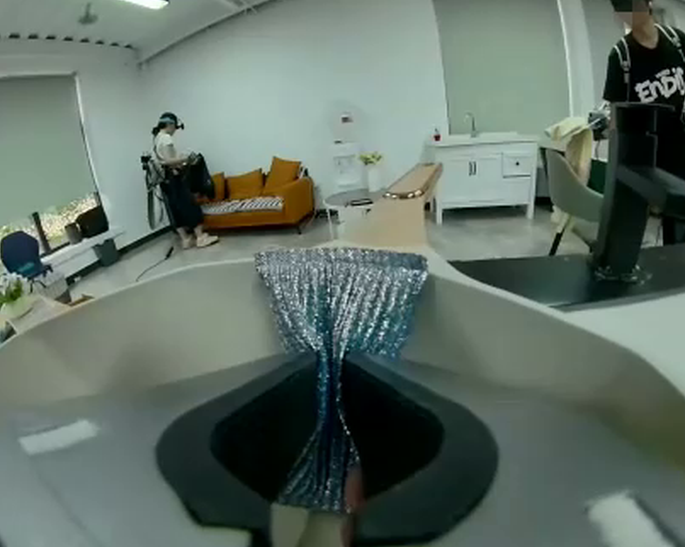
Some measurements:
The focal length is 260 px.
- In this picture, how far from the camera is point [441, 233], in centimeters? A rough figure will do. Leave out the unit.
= 216
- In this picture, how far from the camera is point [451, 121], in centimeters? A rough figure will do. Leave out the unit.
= 226
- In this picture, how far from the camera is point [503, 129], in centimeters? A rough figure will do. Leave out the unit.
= 220
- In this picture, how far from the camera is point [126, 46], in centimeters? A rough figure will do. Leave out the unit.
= 198
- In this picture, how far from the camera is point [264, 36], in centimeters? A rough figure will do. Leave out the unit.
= 204
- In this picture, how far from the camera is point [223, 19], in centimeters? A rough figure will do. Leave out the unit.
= 195
